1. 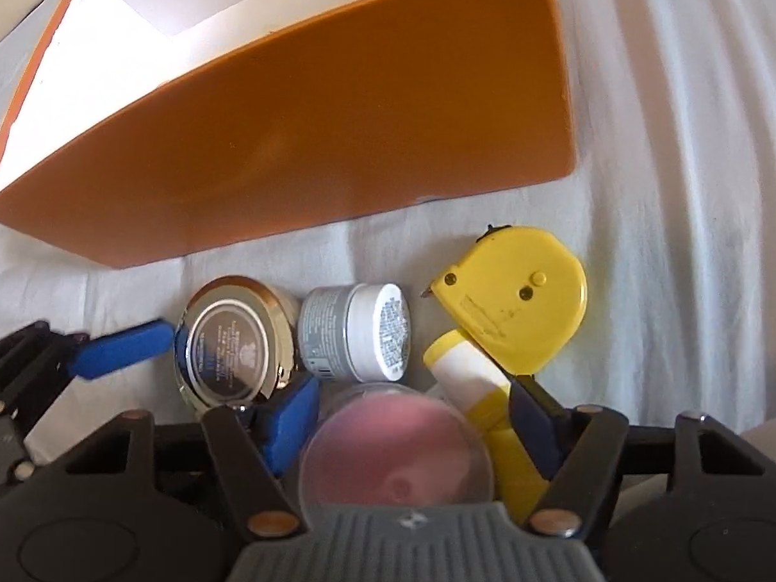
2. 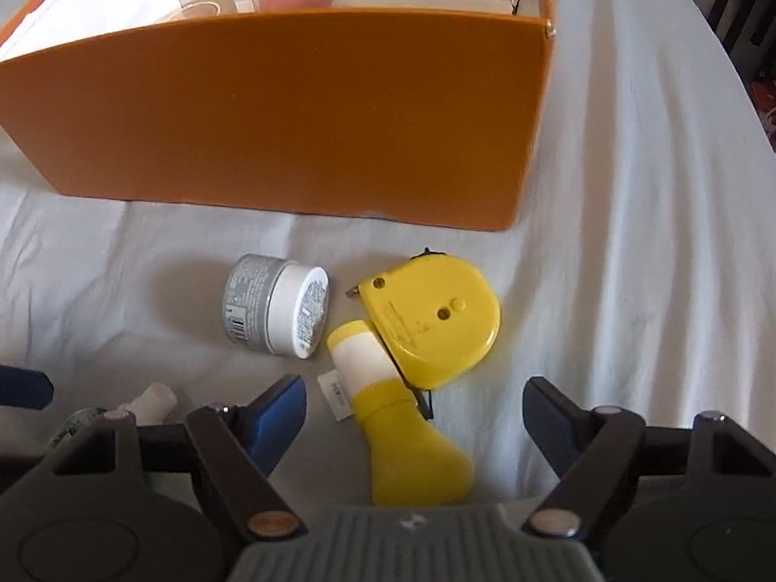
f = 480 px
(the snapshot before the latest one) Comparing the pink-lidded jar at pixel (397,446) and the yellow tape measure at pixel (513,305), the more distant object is the yellow tape measure.
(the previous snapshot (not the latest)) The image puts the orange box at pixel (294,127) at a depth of 14.8 cm.
